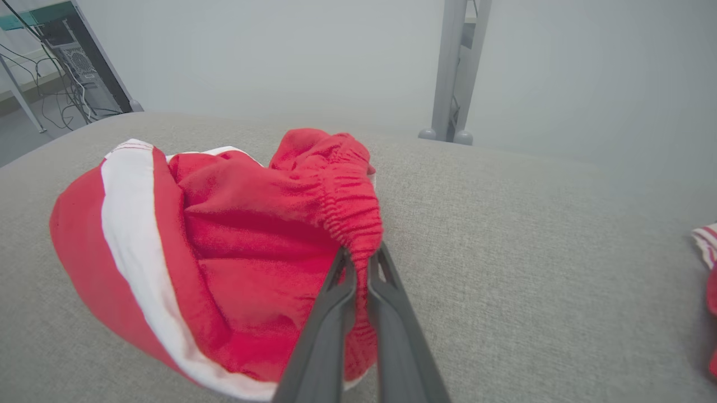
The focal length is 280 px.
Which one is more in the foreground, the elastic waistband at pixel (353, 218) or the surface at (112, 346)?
elastic waistband at pixel (353, 218)

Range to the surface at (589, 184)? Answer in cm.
24.7

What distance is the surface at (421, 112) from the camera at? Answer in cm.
57.8

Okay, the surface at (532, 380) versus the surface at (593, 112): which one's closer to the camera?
surface at (532, 380)

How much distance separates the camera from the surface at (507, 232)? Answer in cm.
20.3

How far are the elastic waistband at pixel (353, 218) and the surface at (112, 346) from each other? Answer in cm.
17.2

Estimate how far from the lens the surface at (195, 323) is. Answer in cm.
11.0

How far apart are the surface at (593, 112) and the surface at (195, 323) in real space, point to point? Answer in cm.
63.8

